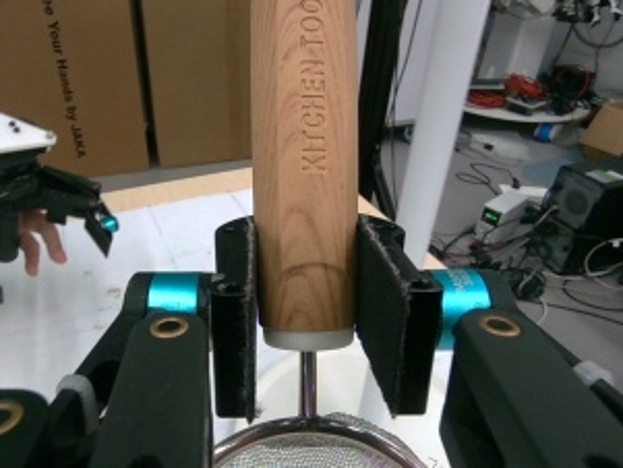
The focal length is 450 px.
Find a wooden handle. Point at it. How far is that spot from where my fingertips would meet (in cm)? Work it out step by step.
Where the fingertips would meet: at (293, 264), depth ≈ 11.2 cm
Wooden handle: at (303, 32), depth ≈ 9.2 cm
Forward = object depth - fingertip depth = 9.2 - 11.2 = -2.0 cm
Right of the fingertips ≈ 0.0 cm
Down from the fingertips ≈ -4.9 cm
Total distance = √(forward² + right² + down²) = √((-2.0)² + 0.0² + (-4.9)²) = 5.3 cm
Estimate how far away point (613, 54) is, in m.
2.72
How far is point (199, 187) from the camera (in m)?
0.73
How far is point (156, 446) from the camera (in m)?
0.05
